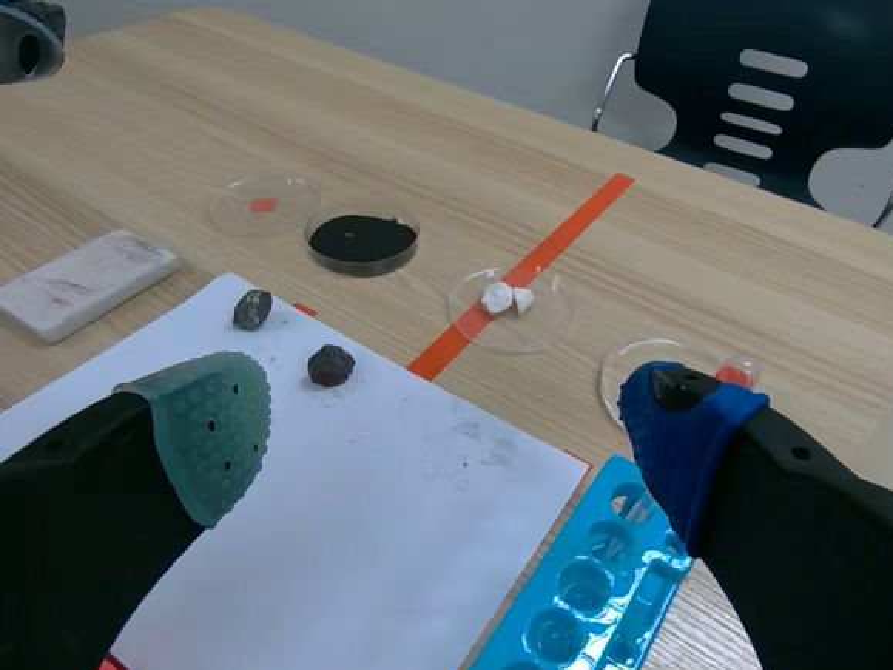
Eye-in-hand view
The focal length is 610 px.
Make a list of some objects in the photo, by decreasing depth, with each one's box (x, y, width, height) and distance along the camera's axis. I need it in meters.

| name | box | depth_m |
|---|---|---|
| clear petri dish | [207, 174, 114, 62] | 0.506 |
| red piece | [250, 198, 28, 15] | 0.505 |
| petri dish with black powder | [305, 202, 115, 74] | 0.479 |
| clear petri dish | [447, 269, 127, 85] | 0.437 |
| white chalk piece | [514, 287, 20, 29] | 0.431 |
| white chalk piece | [481, 281, 33, 35] | 0.426 |
| red piece | [407, 174, 227, 207] | 0.423 |
| clear petri dish | [600, 338, 128, 87] | 0.411 |
| white chalk piece | [0, 230, 180, 113] | 0.404 |
| red piece | [714, 364, 40, 27] | 0.404 |
| black rock | [233, 290, 40, 40] | 0.397 |
| black rock | [308, 346, 47, 41] | 0.369 |

